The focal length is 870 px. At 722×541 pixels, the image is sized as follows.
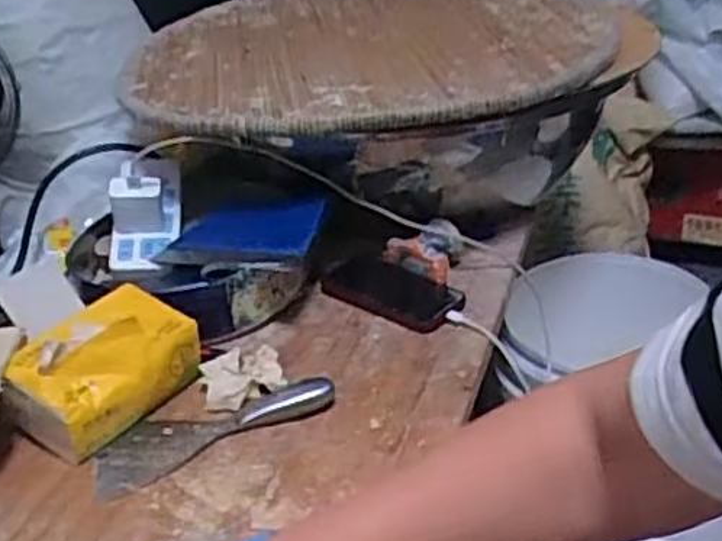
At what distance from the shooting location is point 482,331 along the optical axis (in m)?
0.900

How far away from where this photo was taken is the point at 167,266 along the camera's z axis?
96.6cm

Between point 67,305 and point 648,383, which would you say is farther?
point 67,305

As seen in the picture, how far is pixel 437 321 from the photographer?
0.910 m

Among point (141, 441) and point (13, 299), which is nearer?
point (141, 441)

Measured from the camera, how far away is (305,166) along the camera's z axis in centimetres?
101.0

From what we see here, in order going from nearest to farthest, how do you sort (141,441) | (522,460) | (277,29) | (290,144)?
(522,460), (141,441), (290,144), (277,29)

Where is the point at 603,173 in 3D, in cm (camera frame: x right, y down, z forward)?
(46.5, -18.5, 165.7)

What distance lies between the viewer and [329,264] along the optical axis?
102.0 centimetres

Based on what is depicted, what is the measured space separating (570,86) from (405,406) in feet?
1.298

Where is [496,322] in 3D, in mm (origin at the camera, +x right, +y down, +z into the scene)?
(146, 56, 935)

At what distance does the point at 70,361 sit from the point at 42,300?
0.143 metres

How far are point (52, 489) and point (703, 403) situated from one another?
587 mm

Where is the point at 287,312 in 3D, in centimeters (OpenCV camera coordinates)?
(-7.8, 4.5, 93.8)

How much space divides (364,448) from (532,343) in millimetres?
405

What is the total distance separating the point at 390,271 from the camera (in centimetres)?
98.3

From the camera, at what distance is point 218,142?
0.951 m

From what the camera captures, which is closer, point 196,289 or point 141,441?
point 141,441

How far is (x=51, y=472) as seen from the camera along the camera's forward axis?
77.0 centimetres

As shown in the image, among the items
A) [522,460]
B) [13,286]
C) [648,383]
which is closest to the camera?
[648,383]

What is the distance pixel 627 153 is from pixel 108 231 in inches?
41.05

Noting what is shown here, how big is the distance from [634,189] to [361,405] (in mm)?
1065

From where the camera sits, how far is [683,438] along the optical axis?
1.147ft
